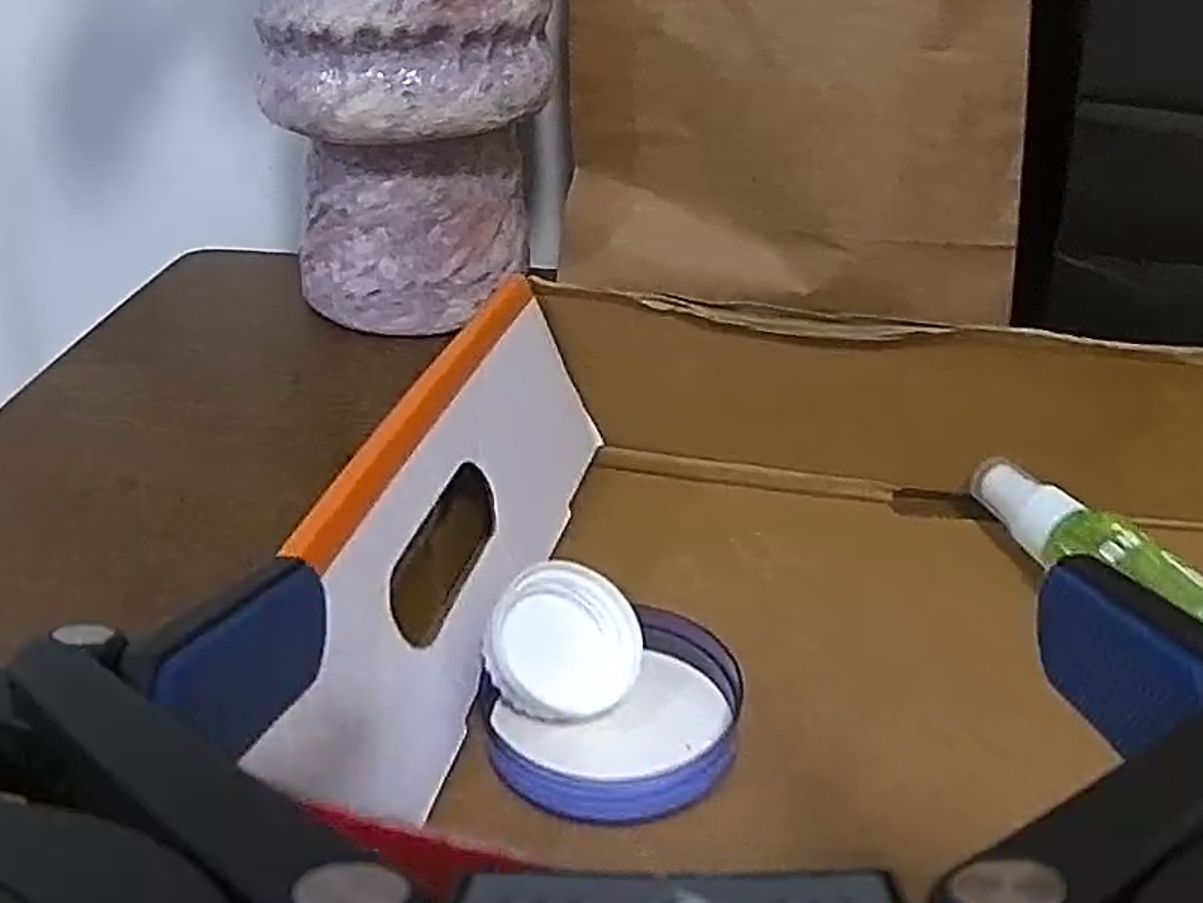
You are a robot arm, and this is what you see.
Q1. Sliding the green spray bottle at pixel x=1046, y=523 straight sideways out of the frame, which way is the shorter trip, right or left? Return JSON.
A1. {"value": "right"}

Q2. If the arm slides the green spray bottle at pixel x=1046, y=523 to the right in the image, does that move it toward or away from the white cap at pixel x=560, y=646? Return JSON.
A2. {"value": "away from"}

